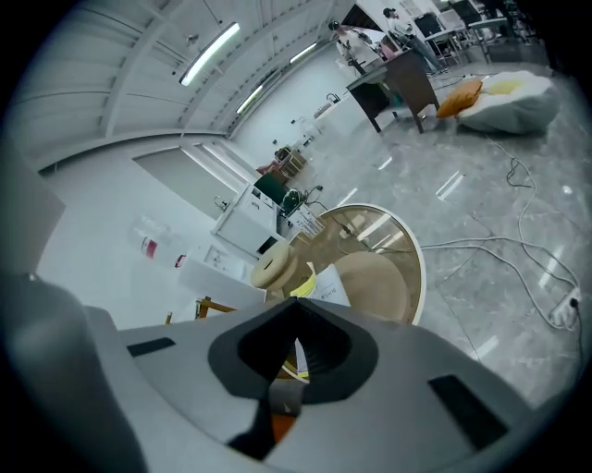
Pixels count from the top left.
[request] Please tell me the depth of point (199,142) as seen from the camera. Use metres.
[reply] approximately 2.816 m
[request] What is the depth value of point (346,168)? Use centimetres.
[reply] approximately 164.9 cm
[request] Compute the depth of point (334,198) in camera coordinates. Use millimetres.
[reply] approximately 1473 mm
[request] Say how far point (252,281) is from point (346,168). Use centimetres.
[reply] approximately 170.2 cm
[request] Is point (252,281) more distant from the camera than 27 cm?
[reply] yes
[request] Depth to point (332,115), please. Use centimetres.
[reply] approximately 225.5 cm
